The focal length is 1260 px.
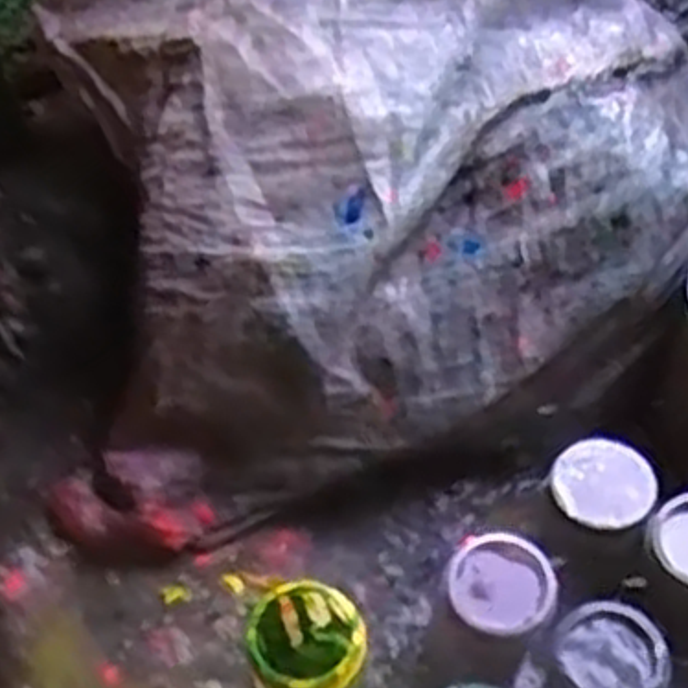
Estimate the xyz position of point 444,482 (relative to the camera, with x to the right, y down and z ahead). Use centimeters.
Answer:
(10.0, 13.9, 125.4)

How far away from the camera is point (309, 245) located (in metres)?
1.162

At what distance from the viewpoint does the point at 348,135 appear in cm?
119.4

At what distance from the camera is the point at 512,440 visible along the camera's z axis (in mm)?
1246

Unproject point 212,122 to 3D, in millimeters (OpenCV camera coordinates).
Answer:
(-126, -212, 1208)

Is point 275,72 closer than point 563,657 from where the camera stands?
No

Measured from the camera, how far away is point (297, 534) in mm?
1227

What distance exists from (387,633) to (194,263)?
39.1 centimetres

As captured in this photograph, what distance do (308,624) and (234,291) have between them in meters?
0.314

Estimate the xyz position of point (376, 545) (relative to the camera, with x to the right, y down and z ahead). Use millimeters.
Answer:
(32, 197, 1230)

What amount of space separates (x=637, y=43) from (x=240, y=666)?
72.7 cm

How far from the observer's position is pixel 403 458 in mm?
1199

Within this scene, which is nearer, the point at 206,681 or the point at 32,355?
the point at 206,681

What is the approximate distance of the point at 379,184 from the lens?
1.181m

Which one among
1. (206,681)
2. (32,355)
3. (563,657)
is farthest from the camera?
(32,355)

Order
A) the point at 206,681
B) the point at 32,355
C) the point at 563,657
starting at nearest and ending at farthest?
1. the point at 563,657
2. the point at 206,681
3. the point at 32,355

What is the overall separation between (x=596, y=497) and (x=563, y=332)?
0.161 metres

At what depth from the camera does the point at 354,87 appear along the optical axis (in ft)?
3.957

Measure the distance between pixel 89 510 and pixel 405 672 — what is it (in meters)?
0.342

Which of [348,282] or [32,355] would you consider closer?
[348,282]

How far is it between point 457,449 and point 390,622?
175 millimetres

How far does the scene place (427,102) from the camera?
4.043 feet

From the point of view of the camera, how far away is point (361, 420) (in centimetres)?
118.4
